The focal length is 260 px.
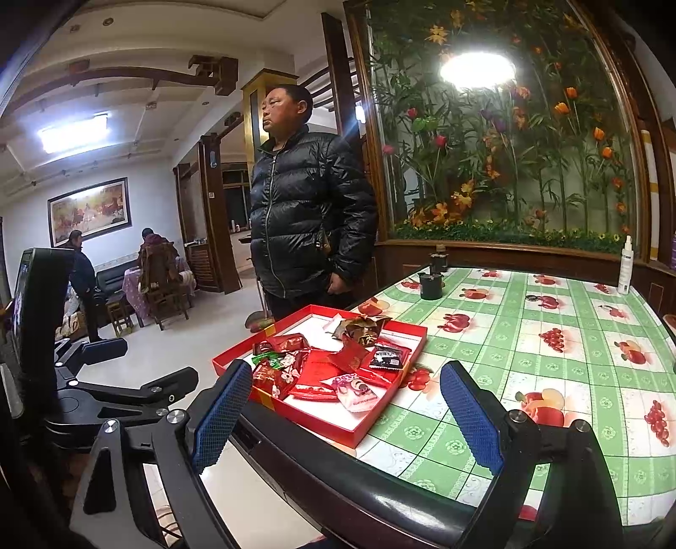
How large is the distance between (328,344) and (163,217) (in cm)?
514.9

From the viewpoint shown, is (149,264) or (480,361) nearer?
(480,361)

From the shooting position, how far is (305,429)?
267 millimetres

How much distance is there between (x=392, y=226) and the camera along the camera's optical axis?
1.76 m

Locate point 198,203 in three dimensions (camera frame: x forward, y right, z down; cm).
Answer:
(389.3, -257.9, -154.5)

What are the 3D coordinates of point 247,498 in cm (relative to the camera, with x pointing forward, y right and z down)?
(75.0, -39.5, 85.2)

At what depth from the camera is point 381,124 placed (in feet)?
5.10

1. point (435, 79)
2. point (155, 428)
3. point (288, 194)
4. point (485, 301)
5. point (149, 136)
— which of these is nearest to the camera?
point (155, 428)

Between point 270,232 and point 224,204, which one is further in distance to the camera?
point 224,204

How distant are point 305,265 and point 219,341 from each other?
5.847 feet

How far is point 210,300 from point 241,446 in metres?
3.75

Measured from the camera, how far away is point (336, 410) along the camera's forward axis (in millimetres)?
293

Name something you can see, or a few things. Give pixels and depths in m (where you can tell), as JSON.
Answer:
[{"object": "shallow red tray", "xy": [330, 427], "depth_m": 0.247}, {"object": "black cup", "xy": [430, 285], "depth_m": 0.619}, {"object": "brown crumpled wrapper", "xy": [361, 327], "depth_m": 0.428}, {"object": "white spray bottle", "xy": [624, 266]}, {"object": "table", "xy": [549, 338], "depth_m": 0.362}]

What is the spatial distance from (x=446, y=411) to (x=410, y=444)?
0.07 meters

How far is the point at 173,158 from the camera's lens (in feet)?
12.72

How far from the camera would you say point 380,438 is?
0.26 meters

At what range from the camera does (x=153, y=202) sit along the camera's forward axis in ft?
12.35

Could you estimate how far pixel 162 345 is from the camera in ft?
7.18
